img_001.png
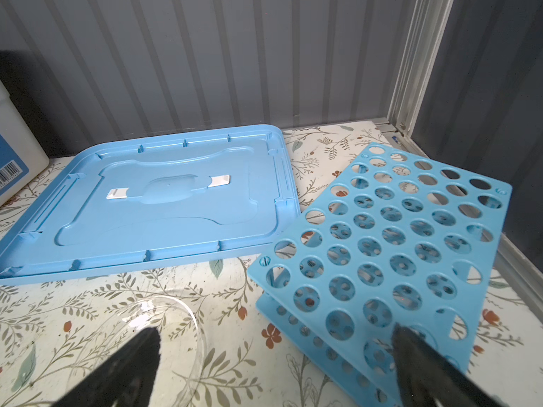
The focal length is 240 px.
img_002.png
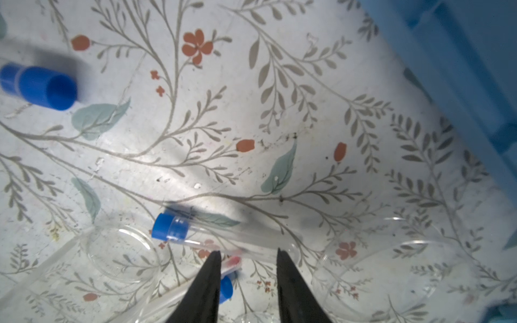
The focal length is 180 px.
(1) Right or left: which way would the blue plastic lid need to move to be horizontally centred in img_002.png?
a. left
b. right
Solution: b.
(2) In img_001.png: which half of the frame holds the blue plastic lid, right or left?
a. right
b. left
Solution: b.
